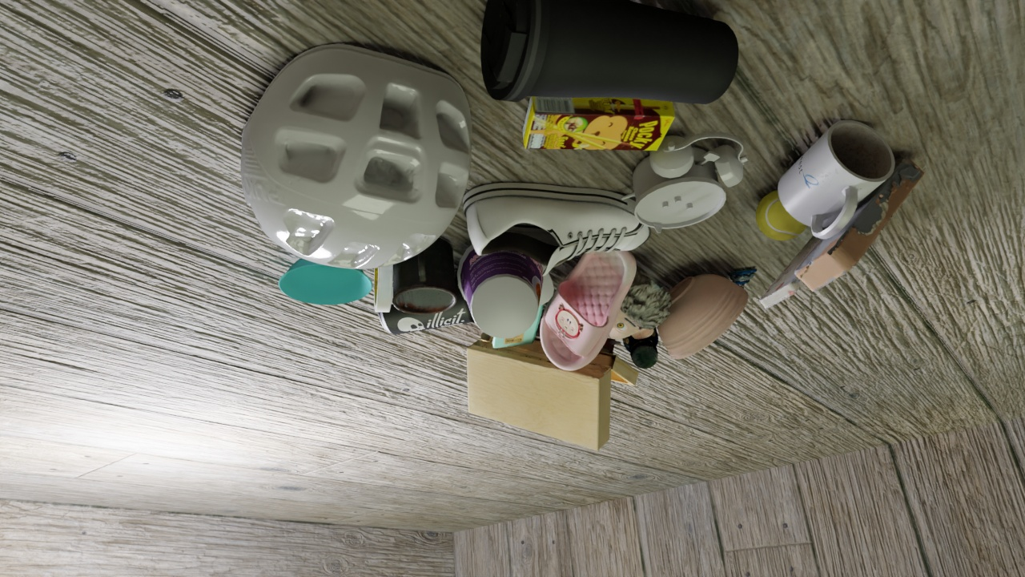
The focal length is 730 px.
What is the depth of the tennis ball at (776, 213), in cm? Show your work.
Edges: (762, 198), (794, 237)
Physical size ~ 6.5 cm
Size in the image = sqrt((794 - 762)**2 + (237 - 198)**2) = 50 px
Depth = focal length * physical size / size in the image = 730 * 6.5 / 50 = 94.9 cm
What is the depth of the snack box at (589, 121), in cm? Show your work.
Edges: (524, 122), (672, 124)
Physical size ~ 15.4 cm
Size in the image = sqrt((672 - 524)**2 + (124 - 122)**2) = 148 px
Depth = focal length * physical size / size in the image = 730 * 15.4 / 148 = 76.0 cm
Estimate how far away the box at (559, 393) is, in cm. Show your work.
Edges: (466, 362), (611, 404)
Physical size ~ 24.9 cm
Size in the image = sqrt((611 - 466)**2 + (404 - 362)**2) = 151 px
Depth = focal length * physical size / size in the image = 730 * 24.9 / 151 = 120.4 cm
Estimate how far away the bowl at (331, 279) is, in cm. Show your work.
Edges: (281, 276), (370, 292)
Physical size ~ 12.2 cm
Size in the image = sqrt((370 - 281)**2 + (292 - 276)**2) = 90 px
Depth = focal length * physical size / size in the image = 730 * 12.2 / 90 = 99.0 cm
